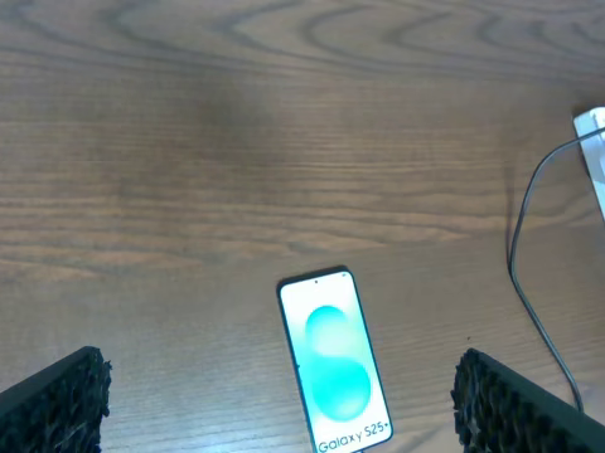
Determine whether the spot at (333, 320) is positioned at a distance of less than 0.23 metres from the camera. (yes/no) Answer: no
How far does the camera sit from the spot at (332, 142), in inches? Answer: 17 inches
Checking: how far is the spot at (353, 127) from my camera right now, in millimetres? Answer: 442 millimetres
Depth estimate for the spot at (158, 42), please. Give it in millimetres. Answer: 398 millimetres
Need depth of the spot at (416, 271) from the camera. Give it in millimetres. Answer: 425 millimetres
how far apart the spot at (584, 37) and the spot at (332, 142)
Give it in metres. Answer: 0.44 metres
